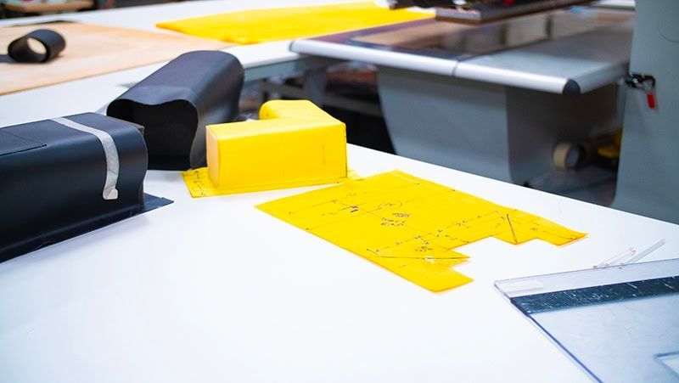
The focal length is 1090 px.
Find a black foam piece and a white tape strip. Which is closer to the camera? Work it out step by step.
Black foam piece: at (182, 105), depth: about 146.3 cm
White tape strip: at (107, 151), depth: about 128.8 cm
Depths: 128.8 < 146.3
Closer: white tape strip
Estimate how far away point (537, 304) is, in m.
1.144
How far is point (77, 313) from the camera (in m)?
1.144
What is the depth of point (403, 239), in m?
1.269
